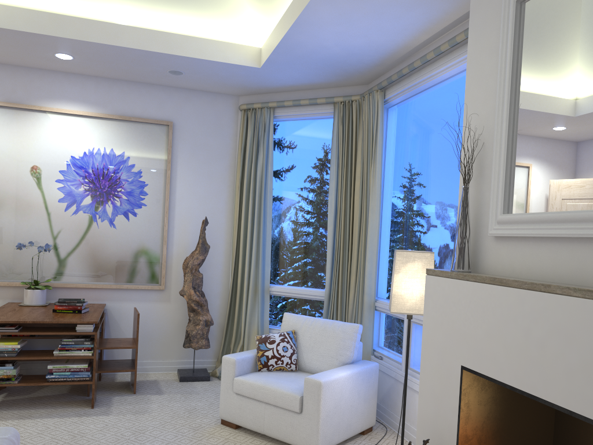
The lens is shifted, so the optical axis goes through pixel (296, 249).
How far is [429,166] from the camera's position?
3.31 meters

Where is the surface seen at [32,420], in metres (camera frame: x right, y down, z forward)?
(-1.67, 1.07, 3.24)

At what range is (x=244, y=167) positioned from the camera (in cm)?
459

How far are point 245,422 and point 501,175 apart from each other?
2.16 meters

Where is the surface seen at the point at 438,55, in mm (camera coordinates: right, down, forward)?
(840, -1146, 3029)

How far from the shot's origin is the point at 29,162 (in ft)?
13.6

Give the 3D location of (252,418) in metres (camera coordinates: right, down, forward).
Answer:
(-0.27, 1.03, 3.16)

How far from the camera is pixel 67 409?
346 centimetres

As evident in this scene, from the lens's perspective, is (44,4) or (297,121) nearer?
(44,4)

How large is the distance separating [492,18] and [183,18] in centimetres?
241

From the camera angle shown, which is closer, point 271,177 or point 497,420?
point 497,420

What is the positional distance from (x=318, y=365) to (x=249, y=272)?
1.40m

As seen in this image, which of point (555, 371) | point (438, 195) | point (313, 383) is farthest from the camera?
point (438, 195)

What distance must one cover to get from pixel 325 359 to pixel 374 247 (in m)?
0.95

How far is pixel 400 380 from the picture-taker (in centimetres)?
336

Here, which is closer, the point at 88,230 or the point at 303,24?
the point at 303,24

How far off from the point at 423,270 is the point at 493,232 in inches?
25.8

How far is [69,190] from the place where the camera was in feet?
13.9

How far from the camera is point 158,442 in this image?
2997 mm

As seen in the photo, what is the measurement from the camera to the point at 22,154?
4133 mm

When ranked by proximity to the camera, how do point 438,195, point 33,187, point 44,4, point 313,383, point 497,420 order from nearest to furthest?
point 497,420, point 313,383, point 438,195, point 44,4, point 33,187

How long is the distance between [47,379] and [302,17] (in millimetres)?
2822

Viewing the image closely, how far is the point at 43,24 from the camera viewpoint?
3.41 meters
